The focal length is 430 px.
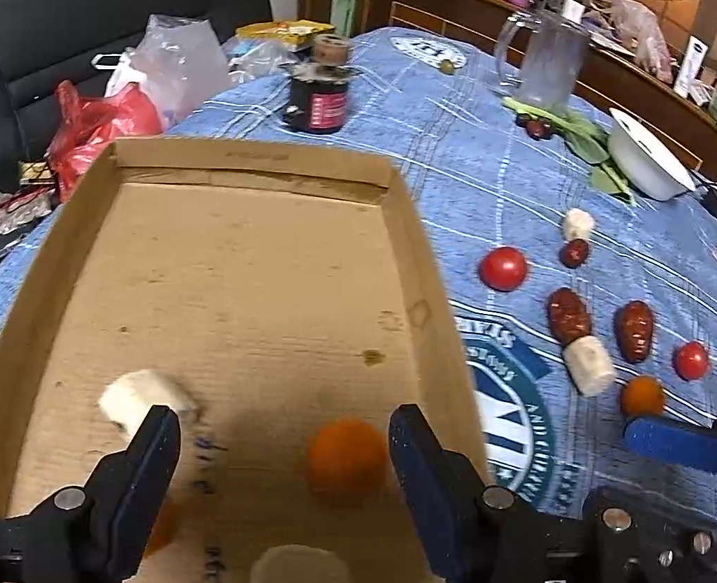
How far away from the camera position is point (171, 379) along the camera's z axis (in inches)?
7.28

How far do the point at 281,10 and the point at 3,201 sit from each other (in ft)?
4.02

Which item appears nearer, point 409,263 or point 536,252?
point 409,263

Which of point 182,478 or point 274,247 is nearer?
point 182,478

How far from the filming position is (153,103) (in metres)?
0.68

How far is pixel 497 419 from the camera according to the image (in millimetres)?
221

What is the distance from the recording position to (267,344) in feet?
0.69

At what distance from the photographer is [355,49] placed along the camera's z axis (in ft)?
1.79

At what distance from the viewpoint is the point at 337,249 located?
27.4 cm

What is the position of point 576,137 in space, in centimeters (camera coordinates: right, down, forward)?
(29.0, -19.6, 48.4)

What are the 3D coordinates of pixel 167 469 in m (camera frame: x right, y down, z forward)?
(-0.046, 0.045, 0.093)

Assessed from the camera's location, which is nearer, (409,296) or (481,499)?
(481,499)

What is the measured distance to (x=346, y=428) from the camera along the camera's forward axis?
166mm

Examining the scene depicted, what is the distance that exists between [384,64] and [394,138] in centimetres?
19.5

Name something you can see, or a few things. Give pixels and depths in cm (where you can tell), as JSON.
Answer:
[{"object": "cardboard tray", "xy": [235, 172], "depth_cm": 28.6}, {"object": "white chunk", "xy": [144, 398]}]

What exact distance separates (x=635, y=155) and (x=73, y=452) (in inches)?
23.22

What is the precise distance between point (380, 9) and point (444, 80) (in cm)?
86.8

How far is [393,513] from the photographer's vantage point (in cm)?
17.0
